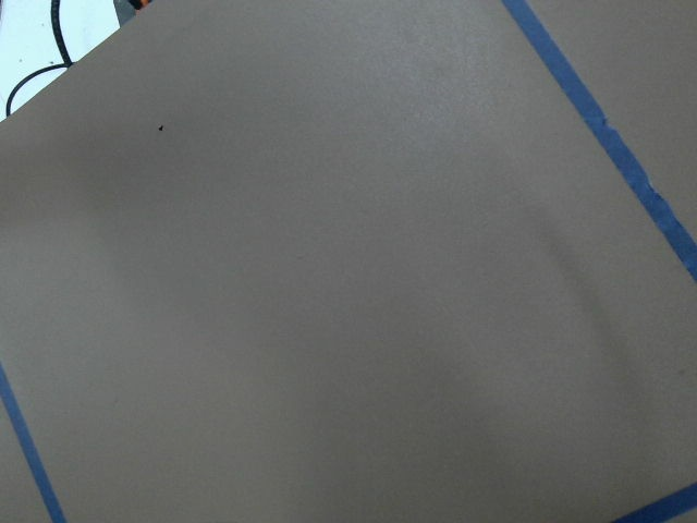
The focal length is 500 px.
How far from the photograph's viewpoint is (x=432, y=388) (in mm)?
273

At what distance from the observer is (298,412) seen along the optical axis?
290mm

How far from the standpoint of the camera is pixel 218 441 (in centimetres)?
30.1

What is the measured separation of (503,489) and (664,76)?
22.7 centimetres

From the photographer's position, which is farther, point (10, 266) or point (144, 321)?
point (10, 266)

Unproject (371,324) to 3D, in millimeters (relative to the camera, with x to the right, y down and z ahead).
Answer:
(12, 36, 283)

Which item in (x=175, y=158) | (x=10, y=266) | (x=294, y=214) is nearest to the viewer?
(x=294, y=214)

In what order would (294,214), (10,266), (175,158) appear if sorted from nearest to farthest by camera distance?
(294,214) → (175,158) → (10,266)

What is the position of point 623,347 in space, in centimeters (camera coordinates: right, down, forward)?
(13.7, 4.3, 25.1)

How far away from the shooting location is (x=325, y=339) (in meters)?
0.289

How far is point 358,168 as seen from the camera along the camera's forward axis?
0.956ft

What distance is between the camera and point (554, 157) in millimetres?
265

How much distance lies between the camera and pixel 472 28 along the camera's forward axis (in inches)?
11.04

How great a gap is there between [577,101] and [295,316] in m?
0.193

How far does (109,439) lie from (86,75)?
0.795 ft

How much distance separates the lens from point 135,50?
334 millimetres

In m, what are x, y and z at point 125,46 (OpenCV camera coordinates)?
(-0.150, -0.143, 0.336)

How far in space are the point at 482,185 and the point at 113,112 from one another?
24.5cm

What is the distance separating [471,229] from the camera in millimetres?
273

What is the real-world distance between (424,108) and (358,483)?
0.696 ft

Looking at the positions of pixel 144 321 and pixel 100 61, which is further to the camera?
pixel 100 61

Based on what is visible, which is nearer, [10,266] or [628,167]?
[628,167]

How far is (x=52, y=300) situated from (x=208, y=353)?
0.121m
